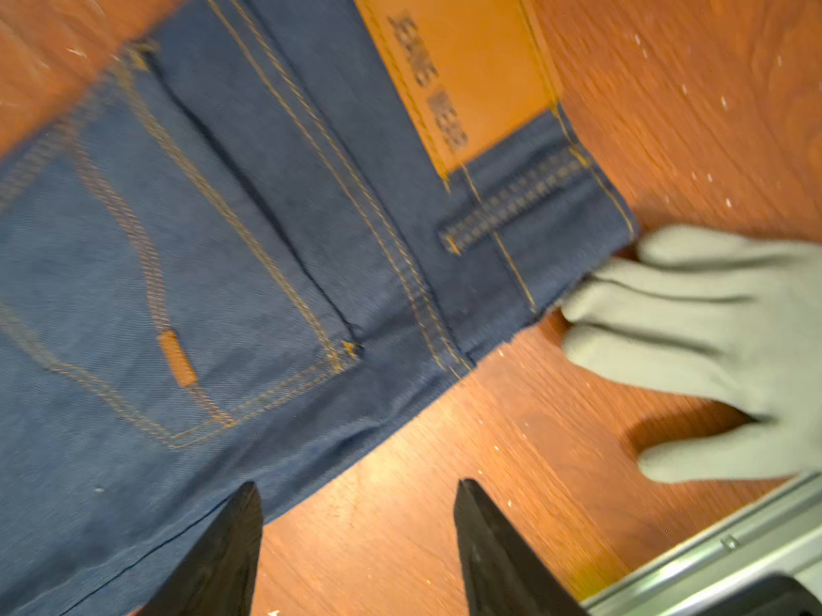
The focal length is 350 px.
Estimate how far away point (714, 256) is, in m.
0.15
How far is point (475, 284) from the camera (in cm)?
16.3
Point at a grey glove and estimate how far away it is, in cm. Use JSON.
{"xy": [738, 321], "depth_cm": 15.6}
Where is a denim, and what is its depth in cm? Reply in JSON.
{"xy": [190, 302], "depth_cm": 18.2}
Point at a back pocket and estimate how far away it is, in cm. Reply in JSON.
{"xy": [122, 259], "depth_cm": 18.4}
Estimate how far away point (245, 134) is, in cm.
16.2
